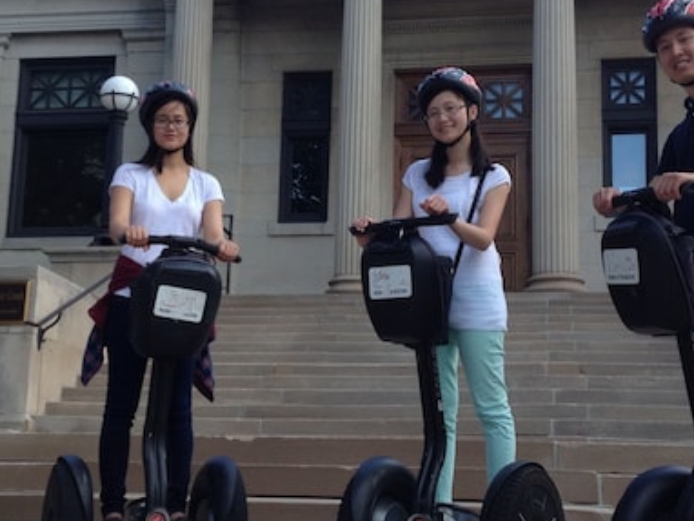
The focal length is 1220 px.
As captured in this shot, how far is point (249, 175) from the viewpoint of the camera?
2054cm

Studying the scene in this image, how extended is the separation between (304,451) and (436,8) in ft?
45.6

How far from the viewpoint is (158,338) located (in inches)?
180

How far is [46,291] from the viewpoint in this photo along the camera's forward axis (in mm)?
11451

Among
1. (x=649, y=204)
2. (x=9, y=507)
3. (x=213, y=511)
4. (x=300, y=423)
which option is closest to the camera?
(x=649, y=204)

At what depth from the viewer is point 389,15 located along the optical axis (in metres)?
20.5

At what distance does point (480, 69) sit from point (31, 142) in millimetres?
8018

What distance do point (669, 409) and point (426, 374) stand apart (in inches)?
249

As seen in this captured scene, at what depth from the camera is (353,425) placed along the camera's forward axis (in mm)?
10070

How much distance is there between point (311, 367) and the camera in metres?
12.6

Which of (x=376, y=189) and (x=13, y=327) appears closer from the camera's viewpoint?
(x=13, y=327)

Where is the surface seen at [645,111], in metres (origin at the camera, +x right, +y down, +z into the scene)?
(4.81, -2.40, 19.65)

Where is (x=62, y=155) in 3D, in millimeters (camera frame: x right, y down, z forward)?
(-5037, -1866, 21483)

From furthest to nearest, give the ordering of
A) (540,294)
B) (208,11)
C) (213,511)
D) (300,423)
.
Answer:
1. (208,11)
2. (540,294)
3. (300,423)
4. (213,511)

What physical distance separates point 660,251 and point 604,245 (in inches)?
10.7

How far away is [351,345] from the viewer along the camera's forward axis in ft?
43.8

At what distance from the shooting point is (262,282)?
65.7 feet

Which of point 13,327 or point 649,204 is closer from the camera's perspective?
point 649,204

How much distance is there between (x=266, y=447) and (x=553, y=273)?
30.2 ft

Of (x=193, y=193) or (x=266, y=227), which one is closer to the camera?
(x=193, y=193)

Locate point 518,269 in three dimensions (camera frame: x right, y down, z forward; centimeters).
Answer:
(270, 14, 1920)

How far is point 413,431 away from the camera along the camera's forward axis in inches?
384

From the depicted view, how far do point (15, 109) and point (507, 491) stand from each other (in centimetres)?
1873
